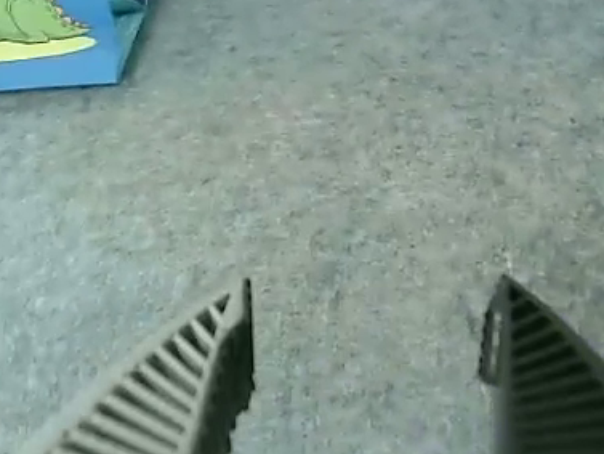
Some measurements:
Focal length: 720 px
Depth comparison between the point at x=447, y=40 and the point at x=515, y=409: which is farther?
point at x=447, y=40
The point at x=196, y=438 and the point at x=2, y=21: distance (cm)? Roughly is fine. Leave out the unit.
45
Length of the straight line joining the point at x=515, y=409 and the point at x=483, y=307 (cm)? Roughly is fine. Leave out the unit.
25
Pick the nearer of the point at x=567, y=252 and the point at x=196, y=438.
point at x=196, y=438
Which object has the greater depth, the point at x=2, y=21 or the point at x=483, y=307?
point at x=2, y=21
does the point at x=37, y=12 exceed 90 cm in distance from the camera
No
